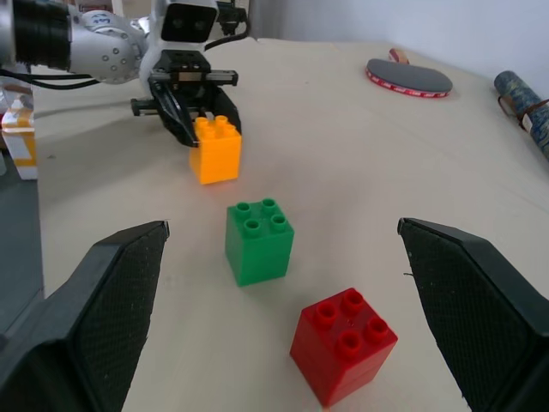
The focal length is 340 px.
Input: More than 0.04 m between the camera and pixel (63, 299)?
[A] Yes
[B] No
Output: [A] Yes
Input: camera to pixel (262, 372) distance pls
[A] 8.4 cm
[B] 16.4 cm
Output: [B] 16.4 cm
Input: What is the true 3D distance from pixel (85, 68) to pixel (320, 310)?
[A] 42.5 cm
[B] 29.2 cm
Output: [B] 29.2 cm
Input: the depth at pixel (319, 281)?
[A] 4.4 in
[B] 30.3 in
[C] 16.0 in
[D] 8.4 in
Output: [D] 8.4 in
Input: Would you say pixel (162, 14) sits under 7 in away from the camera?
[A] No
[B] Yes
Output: [A] No
